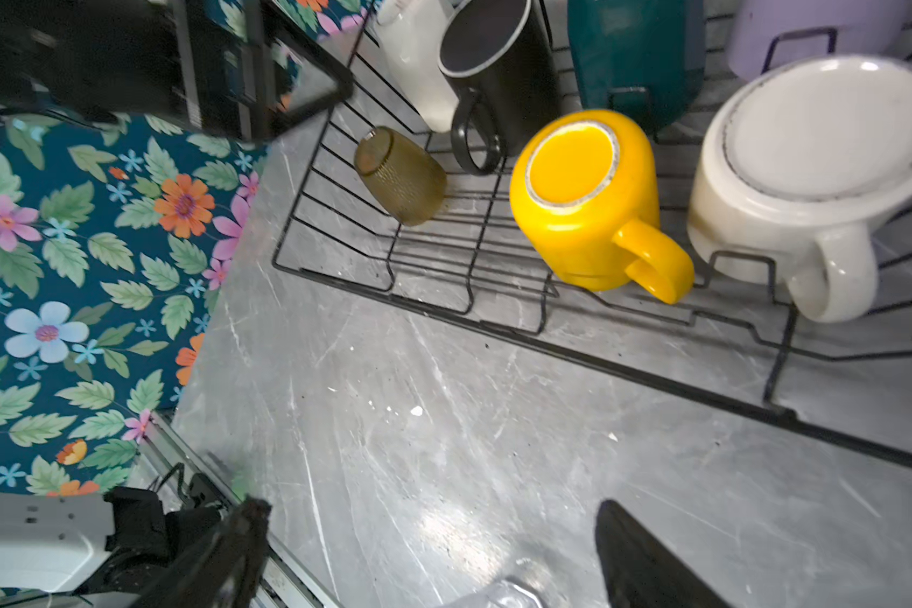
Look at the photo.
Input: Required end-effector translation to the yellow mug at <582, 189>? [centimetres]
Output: right 8.8 centimetres; up 5.4 centimetres; forward 14.2 centimetres
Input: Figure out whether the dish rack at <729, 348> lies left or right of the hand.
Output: right
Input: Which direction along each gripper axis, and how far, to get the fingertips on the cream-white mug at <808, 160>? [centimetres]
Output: right 17.4 centimetres; up 7.2 centimetres; forward 11.0 centimetres
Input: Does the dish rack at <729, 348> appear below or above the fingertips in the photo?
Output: above
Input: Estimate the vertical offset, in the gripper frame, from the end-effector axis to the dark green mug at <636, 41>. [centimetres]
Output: up 12.6 centimetres
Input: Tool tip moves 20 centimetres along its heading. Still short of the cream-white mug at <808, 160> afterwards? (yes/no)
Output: no
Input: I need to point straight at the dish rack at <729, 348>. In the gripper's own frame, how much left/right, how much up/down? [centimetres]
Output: right 20.8 centimetres; down 4.4 centimetres
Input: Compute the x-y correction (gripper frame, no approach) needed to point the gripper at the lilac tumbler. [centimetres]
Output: right 21.6 centimetres; up 13.0 centimetres
